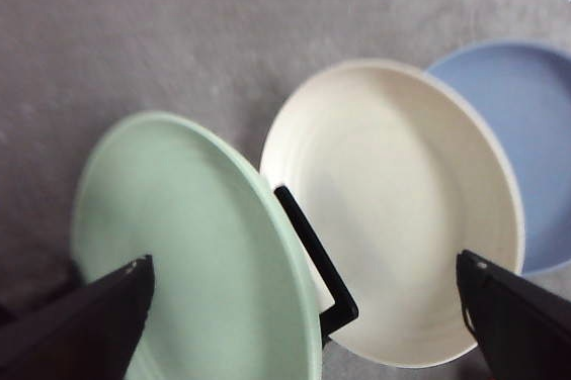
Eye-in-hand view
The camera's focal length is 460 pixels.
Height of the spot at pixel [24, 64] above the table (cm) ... 0.0
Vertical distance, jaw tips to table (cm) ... 23.7
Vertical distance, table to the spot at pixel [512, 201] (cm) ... 18.8
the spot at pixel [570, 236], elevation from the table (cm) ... 10.2
